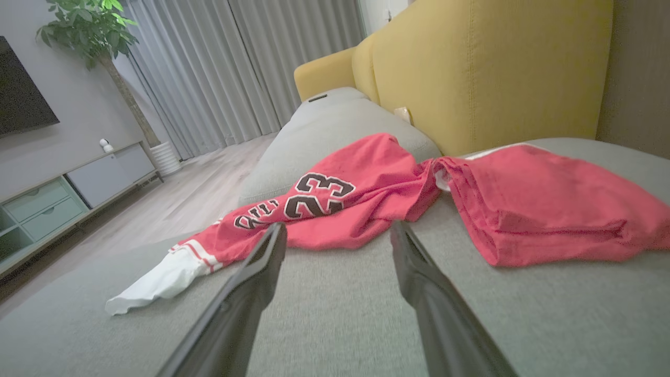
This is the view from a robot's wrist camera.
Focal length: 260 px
Query: What's the camera depth reading for the potted plant near (89,31)? Use meters. Just the number.
Result: 2.44
Query: What's the camera depth reading for the spot at (64,206)? Use meters. Just the number.
Result: 1.81
Query: What's the camera depth reading for the TV cabinet near (58,204)? Use meters. Just the number.
Result: 1.77
Query: What's the camera depth reading for the spot at (413,29)? Use meters. Just the number.
Result: 0.69
Query: What's the camera depth reading for the spot at (65,75)? Use meters. Just the number.
Result: 2.35
Query: What's the camera depth reading for the spot at (215,39)? Use meters. Just the number.
Result: 3.17
